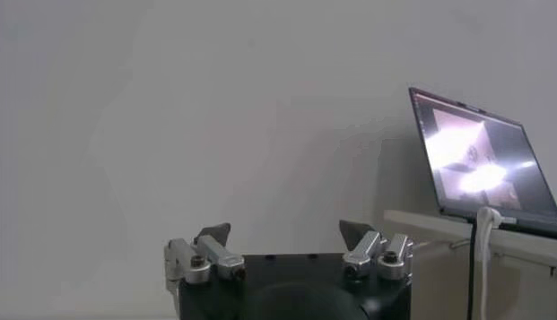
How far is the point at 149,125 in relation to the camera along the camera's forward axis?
50.2 cm

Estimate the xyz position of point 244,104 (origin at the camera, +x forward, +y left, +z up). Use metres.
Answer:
(0.549, 0.063, 0.103)

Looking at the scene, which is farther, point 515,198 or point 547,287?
point 515,198

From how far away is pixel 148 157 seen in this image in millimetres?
501

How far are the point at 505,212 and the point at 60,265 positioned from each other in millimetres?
764

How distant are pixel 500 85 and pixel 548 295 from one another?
0.557m

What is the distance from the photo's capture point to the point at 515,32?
761mm

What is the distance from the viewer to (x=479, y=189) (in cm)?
54.0

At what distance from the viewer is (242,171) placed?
21.61 inches

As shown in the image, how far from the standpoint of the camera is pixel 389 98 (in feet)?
2.126

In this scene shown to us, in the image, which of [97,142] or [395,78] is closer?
[97,142]

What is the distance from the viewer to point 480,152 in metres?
0.590

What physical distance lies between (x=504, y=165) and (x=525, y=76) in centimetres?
33.5

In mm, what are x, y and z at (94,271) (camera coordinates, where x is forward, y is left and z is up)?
(472, 298, -180)

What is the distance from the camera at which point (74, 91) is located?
0.468m

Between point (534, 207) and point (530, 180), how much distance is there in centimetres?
6.7

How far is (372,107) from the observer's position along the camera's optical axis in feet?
2.084

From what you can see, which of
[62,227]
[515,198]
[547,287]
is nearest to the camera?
[547,287]

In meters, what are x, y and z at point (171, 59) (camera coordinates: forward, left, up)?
(0.510, 0.184, 0.173)

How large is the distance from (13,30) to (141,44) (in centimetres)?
17.4

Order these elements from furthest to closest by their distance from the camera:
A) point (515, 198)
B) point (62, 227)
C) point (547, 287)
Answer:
point (515, 198)
point (62, 227)
point (547, 287)

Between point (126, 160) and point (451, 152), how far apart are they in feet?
1.909
